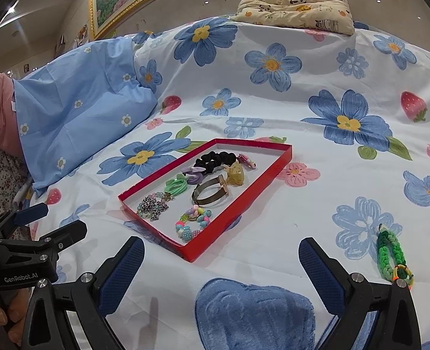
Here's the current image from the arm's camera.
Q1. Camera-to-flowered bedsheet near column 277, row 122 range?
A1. 46.5 centimetres

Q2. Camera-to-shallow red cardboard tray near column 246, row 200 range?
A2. 25.0 centimetres

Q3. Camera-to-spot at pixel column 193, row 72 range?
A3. 63.5 centimetres

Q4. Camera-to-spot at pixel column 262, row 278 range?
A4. 15.4 centimetres

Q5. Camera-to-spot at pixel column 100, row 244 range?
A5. 18.9 centimetres

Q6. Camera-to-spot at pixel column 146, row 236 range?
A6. 23.6 centimetres

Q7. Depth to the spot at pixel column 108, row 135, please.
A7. 62.6 centimetres

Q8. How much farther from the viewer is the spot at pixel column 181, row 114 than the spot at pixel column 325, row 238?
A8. 49.5 centimetres

